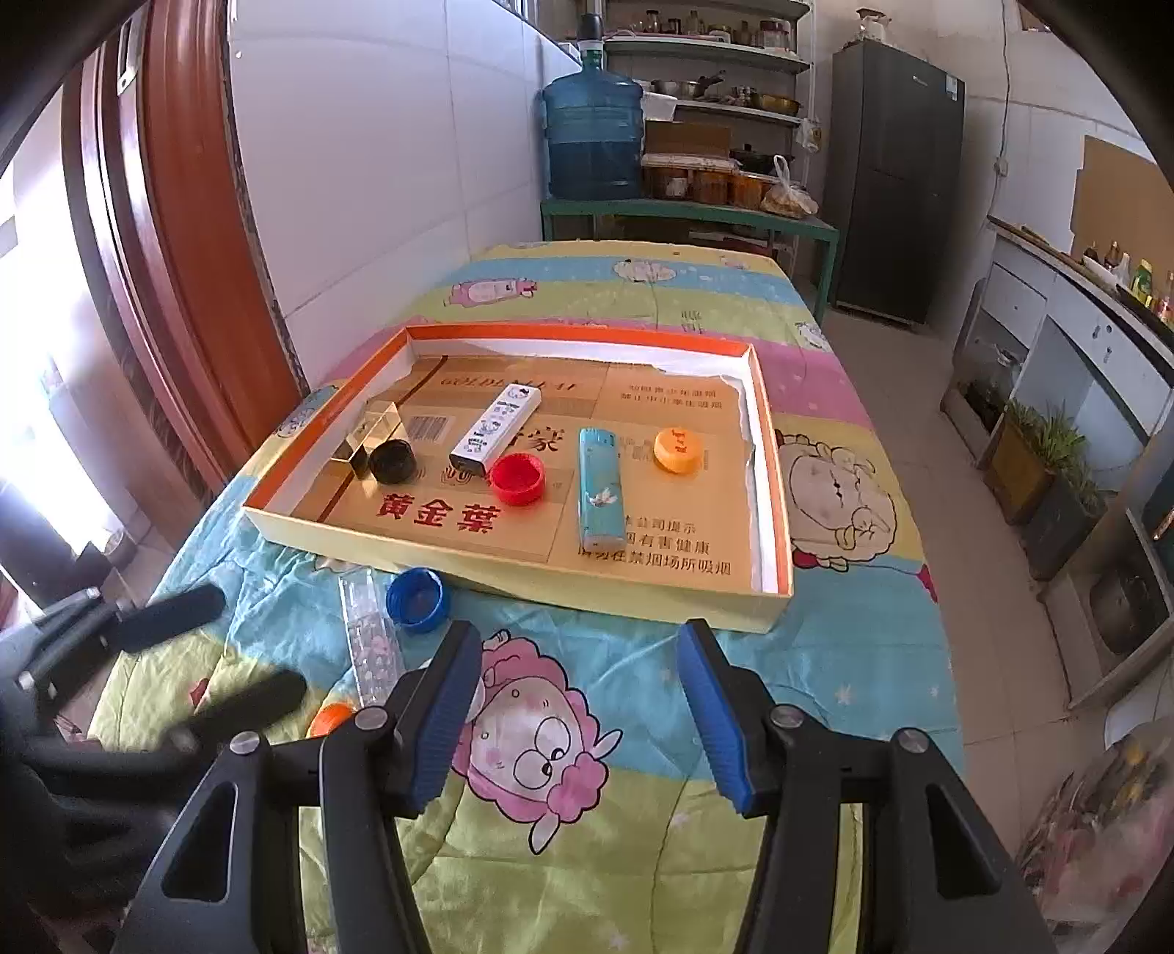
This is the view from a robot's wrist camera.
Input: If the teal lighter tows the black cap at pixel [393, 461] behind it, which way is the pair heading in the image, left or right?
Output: right
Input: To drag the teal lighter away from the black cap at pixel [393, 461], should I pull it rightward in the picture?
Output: yes
